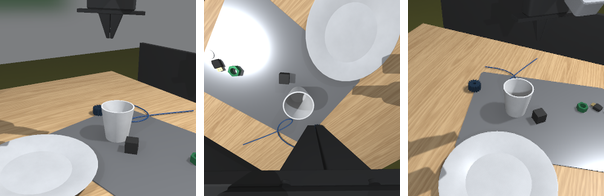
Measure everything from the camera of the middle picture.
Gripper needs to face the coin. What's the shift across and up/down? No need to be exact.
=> Left by 24 centimetres and up by 5 centimetres.
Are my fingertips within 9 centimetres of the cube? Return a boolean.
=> False
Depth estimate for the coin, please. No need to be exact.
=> About 28 centimetres.
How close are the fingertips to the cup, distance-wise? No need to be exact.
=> About 23 centimetres.
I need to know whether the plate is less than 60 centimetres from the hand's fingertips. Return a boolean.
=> True
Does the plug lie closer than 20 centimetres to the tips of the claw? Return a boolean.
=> False
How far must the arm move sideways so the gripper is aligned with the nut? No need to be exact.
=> Left by 19 centimetres.
